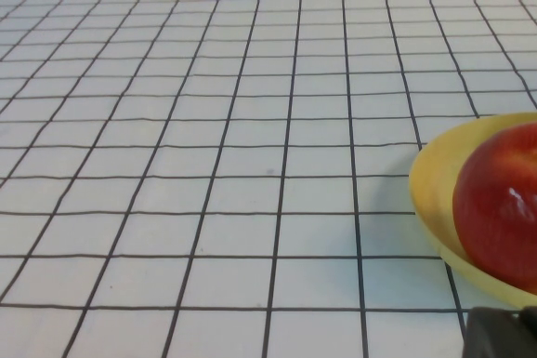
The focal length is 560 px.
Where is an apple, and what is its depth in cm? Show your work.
Position in the image: (523, 200)
Opposite edges: (523, 124), (523, 288)
Size in the image = 288 − 124 = 164 px
Physical size ≈ 7.9 cm
Depth = focal length × physical size ÷ size in the image = 560 × 7.9 ÷ 164 = 27.0 cm
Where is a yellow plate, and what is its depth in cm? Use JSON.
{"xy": [438, 163], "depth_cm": 36.5}
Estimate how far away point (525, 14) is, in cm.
57.7
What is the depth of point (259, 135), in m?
0.426
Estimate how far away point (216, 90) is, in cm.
48.6
